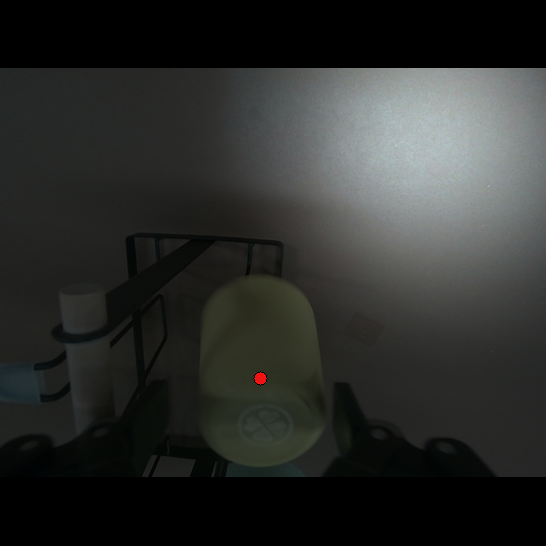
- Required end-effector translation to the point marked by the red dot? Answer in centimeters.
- right: 0.4 centimeters, then up: 1.5 centimeters, then back: 1.5 centimeters
